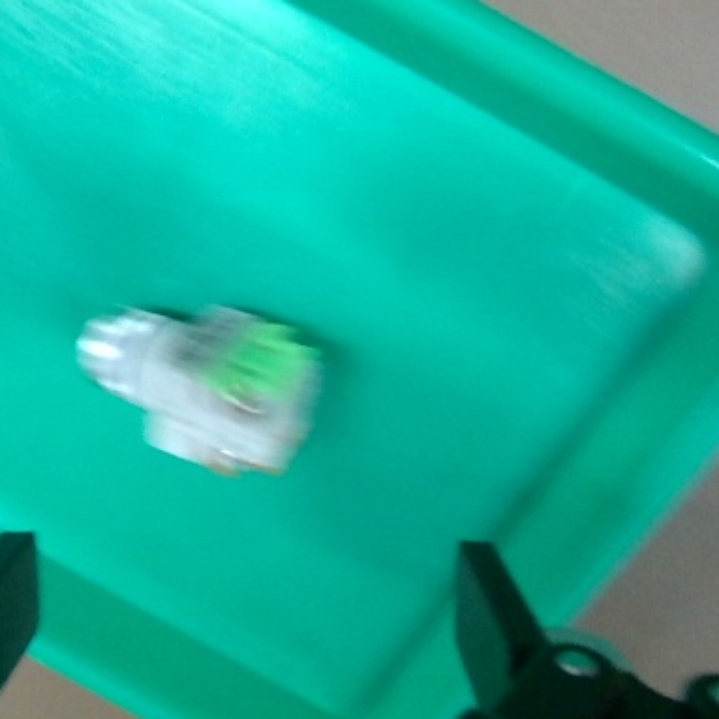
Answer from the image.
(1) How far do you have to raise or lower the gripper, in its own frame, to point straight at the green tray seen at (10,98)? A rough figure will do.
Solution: Move the gripper 0.12 m up.
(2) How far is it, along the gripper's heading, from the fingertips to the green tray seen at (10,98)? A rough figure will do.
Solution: 0.07 m from the fingertips.
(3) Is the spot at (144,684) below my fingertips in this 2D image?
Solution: Yes.
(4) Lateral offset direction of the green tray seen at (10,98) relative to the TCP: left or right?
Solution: The green tray seen at (10,98)? left.
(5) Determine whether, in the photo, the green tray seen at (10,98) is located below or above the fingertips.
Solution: The green tray seen at (10,98) appears above the fingertips in the photo.
